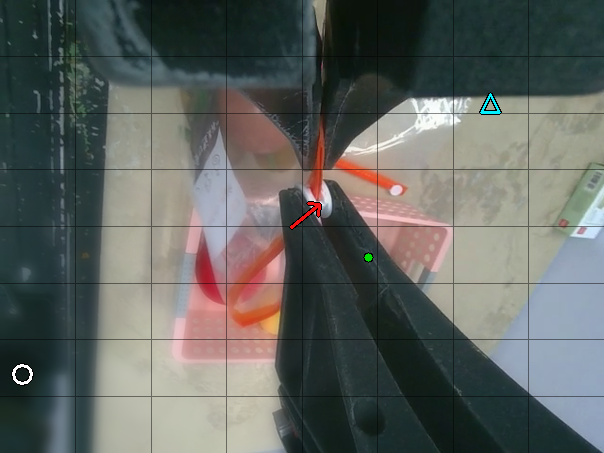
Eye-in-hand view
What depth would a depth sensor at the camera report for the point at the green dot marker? 12.3 centimeters.
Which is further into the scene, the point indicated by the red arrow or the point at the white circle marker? The point at the white circle marker.
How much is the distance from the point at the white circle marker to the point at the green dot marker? 46.6 centimeters.
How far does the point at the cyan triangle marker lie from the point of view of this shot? 45.3 centimeters.
